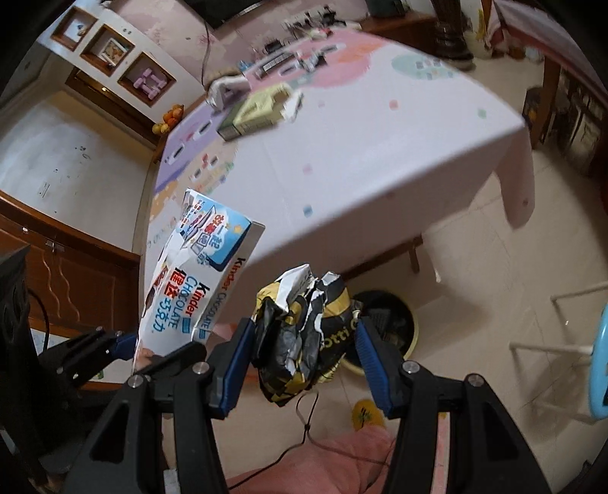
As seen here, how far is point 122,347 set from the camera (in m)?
0.125

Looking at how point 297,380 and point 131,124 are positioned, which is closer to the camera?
point 297,380

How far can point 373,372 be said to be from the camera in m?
0.081

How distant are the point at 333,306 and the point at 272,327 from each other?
32 mm

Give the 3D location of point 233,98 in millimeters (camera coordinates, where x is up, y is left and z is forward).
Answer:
(407, 179, 457)

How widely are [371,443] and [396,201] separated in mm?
707

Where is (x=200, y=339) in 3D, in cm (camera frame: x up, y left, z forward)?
(-5.6, 7.5, 14.9)

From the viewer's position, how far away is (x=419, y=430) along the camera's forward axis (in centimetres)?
4.5

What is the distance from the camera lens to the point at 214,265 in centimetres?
14.3

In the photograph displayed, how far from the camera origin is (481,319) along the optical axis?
61.3 cm

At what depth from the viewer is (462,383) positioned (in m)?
0.064

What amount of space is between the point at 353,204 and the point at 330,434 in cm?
88.2

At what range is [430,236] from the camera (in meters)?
0.782

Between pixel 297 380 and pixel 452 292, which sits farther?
pixel 452 292

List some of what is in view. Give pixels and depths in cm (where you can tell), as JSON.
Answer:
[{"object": "pink cloth", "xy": [341, 460]}, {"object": "blue stool", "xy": [600, 364]}, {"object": "green box", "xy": [254, 110], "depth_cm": 31.8}, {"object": "table", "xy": [361, 151], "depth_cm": 23.6}]

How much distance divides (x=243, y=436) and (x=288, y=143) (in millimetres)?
1188

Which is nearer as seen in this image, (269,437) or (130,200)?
(269,437)

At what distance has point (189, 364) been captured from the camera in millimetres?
127
